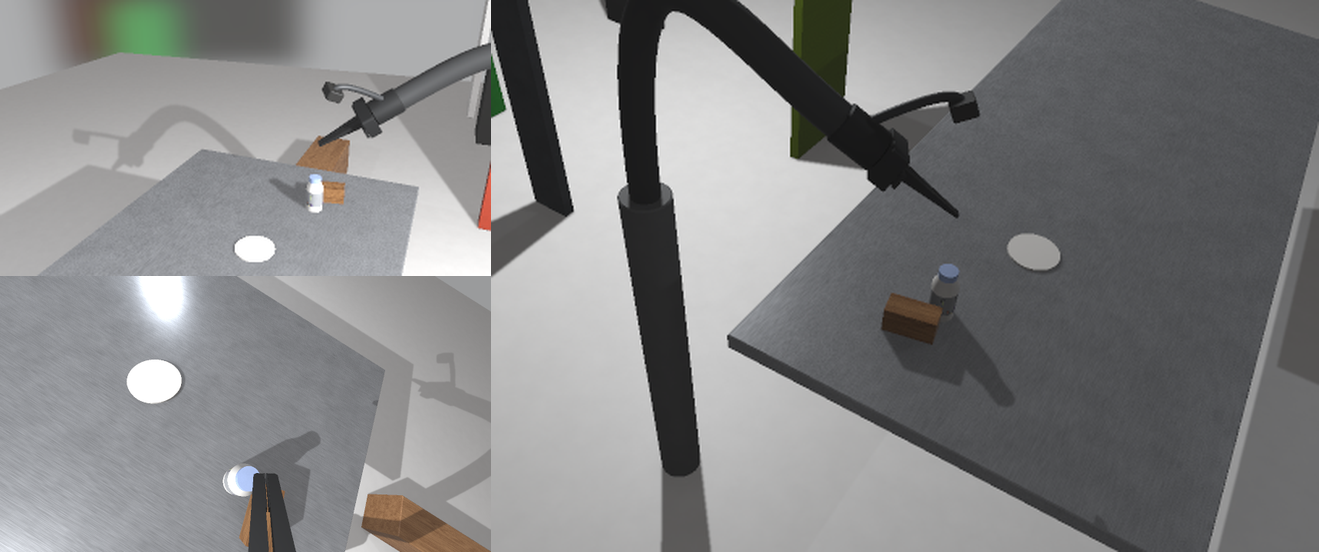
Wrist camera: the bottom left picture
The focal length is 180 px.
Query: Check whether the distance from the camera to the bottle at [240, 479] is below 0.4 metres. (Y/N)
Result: Y.
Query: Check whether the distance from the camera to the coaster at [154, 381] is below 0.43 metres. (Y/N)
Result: Y.
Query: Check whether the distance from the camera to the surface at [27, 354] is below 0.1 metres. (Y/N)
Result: N.
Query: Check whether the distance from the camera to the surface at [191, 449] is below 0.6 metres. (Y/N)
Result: Y.
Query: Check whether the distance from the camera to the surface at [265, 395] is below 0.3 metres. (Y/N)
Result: N.
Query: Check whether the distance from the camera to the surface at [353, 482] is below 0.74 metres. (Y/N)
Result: Y.
